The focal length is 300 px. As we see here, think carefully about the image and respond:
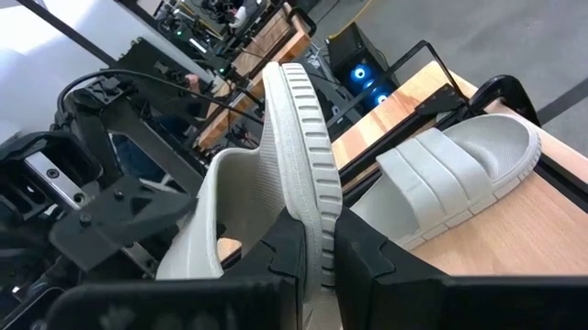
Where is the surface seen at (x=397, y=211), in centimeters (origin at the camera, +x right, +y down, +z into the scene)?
(11.1, 5.2, 31.7)

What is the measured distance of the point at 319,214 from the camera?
3.50 inches

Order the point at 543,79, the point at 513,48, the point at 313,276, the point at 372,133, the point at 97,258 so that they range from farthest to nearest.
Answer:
the point at 513,48 → the point at 543,79 → the point at 372,133 → the point at 97,258 → the point at 313,276

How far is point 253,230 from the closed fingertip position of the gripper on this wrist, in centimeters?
7.7

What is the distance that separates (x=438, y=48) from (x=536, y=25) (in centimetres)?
56.0

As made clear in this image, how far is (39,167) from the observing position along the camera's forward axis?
0.562ft

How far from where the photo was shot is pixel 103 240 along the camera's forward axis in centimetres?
15.5

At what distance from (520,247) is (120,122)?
510 millimetres

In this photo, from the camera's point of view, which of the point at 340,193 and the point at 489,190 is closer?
the point at 340,193

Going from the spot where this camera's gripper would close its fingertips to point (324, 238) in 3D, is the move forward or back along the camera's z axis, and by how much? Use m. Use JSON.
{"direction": "back", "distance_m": 0.022}

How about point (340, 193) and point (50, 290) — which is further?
point (50, 290)

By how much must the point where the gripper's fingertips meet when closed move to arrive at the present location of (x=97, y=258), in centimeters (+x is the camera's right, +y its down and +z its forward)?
(-11.1, 3.1, 4.3)

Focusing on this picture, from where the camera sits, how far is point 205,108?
177.7 cm

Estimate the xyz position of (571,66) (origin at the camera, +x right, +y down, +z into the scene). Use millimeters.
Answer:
(1207, -417, 1279)

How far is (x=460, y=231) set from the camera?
0.285 m

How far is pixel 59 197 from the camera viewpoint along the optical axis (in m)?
0.173

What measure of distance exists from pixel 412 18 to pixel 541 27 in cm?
118.2

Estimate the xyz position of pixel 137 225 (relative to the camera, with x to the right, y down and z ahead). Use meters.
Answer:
(-0.078, 0.031, 0.148)

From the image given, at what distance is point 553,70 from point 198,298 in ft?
5.954

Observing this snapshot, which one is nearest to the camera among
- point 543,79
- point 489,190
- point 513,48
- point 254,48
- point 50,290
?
point 50,290

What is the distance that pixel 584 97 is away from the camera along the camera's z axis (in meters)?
1.169

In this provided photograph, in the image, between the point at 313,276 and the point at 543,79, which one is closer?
the point at 313,276

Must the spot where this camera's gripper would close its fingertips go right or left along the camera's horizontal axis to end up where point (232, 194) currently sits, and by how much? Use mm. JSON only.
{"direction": "left", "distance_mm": 45}

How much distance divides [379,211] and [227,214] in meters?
0.212

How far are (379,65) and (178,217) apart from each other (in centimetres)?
174.5

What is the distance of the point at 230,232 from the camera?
0.614ft

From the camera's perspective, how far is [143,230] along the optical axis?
5.84 inches
